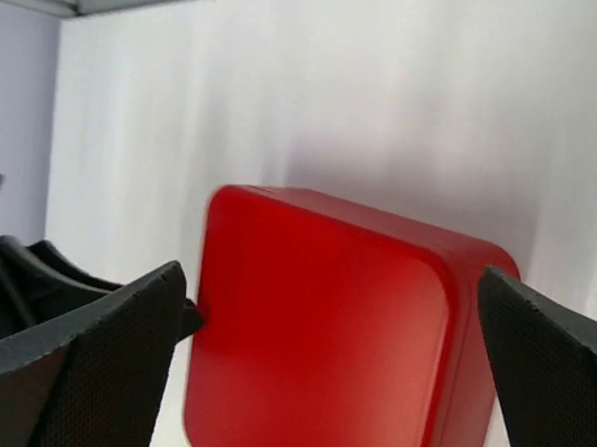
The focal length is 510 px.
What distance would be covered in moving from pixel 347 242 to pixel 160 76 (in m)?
0.345

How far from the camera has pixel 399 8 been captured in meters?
0.298

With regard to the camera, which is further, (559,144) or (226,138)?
(226,138)

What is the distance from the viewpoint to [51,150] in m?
0.766

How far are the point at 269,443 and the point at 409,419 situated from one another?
9.8 cm

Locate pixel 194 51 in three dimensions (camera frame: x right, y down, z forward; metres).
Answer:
(-0.092, -0.154, 0.461)

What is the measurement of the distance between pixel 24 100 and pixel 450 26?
2.140 ft

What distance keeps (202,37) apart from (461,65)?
0.861 feet

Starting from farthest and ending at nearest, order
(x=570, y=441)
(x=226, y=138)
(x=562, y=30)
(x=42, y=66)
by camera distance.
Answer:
(x=42, y=66) > (x=226, y=138) > (x=562, y=30) > (x=570, y=441)

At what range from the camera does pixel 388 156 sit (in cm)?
30.4

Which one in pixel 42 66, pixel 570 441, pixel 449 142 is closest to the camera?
pixel 570 441

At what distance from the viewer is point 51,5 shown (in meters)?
0.705

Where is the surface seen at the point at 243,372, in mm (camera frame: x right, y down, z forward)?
(-31, 86, 298)

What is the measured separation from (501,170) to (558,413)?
7.08 inches

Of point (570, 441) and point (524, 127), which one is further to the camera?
point (524, 127)

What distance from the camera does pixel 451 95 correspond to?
272 mm

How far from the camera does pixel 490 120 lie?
10.05 inches

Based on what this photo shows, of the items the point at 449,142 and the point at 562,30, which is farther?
the point at 449,142

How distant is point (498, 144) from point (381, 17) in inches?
4.52

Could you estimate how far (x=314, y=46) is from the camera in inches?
13.79

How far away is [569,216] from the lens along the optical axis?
8.96 inches

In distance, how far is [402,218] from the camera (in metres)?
0.282

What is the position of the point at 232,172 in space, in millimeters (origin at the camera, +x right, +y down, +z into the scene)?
(-53, -42, 420)
